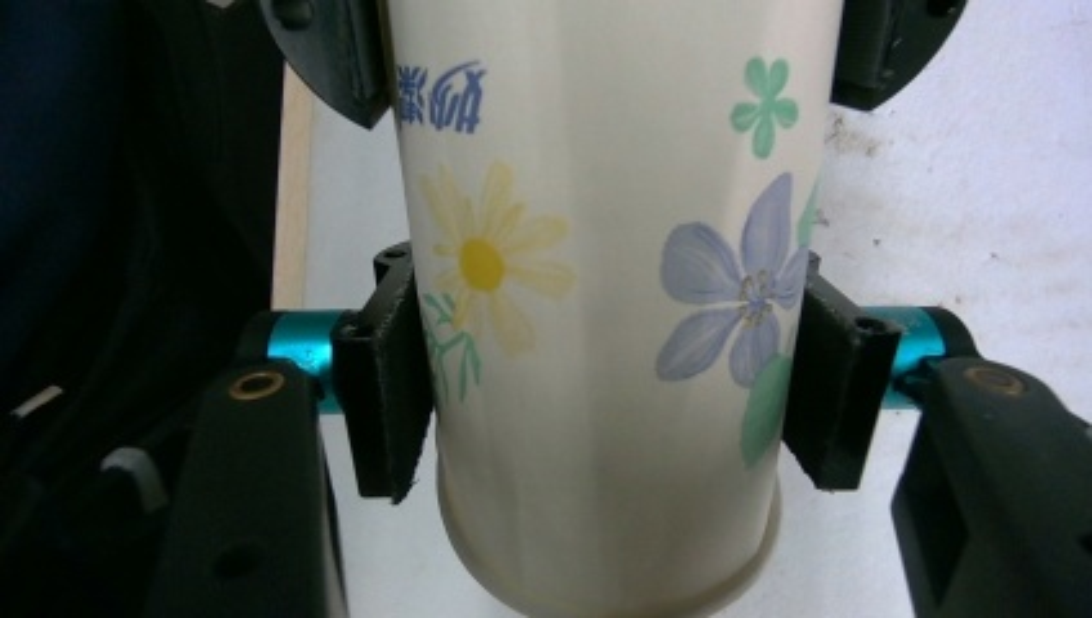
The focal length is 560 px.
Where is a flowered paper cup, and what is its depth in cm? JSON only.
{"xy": [611, 119], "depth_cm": 4.7}
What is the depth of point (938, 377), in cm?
6.4
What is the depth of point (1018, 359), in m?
0.173
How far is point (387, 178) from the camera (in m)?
0.181
